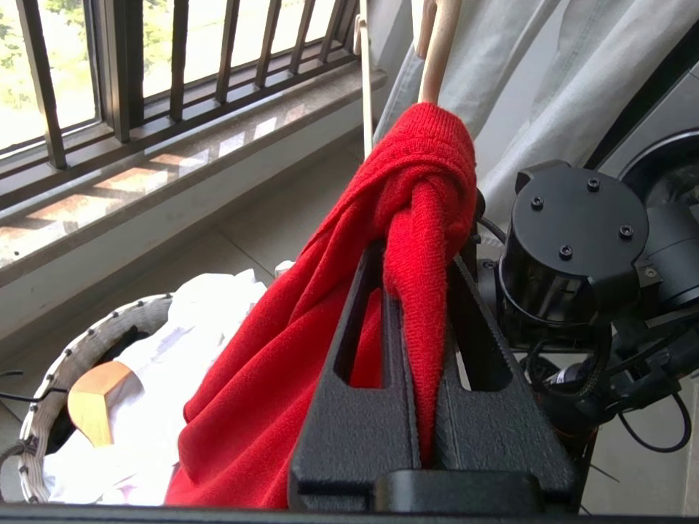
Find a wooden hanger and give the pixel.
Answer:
(92, 408)

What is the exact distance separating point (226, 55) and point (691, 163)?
1277mm

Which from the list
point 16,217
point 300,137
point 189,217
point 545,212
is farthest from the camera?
point 300,137

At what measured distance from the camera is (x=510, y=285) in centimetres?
24.7

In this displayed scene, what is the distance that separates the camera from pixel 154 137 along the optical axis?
996mm

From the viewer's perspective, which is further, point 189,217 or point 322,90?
point 322,90

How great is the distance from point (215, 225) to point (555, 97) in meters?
0.899

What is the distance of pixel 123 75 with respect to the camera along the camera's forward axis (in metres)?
0.838

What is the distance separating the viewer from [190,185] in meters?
1.054

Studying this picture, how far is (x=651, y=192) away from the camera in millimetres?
1357

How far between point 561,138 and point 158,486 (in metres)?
0.756

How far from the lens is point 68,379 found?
0.665 m

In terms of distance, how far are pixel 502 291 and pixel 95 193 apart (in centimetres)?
87.9

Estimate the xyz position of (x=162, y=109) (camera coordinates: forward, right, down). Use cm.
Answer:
(102.1, -39.5, -32.4)

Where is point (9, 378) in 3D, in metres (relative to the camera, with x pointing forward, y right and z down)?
(0.934, -0.659, 0.226)

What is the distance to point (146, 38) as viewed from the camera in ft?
2.991

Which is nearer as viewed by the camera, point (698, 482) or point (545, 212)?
point (545, 212)

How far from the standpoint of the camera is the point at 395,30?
1.456 meters
